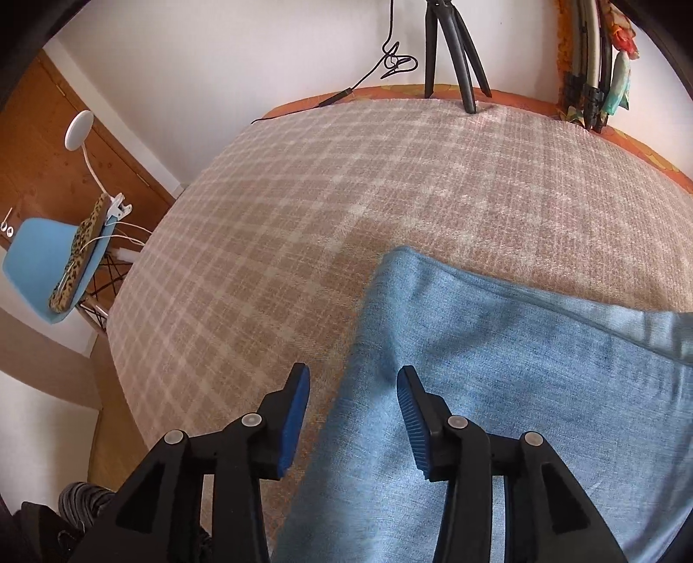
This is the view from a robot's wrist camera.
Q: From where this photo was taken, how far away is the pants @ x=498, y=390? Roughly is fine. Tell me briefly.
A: Somewhere near 5 inches.
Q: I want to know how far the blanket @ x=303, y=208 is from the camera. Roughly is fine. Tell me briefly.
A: About 10 inches from the camera.
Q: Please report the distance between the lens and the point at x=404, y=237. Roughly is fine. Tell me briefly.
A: 8 inches, roughly.
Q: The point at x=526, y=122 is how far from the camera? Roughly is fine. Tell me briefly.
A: Looks like 8 inches.
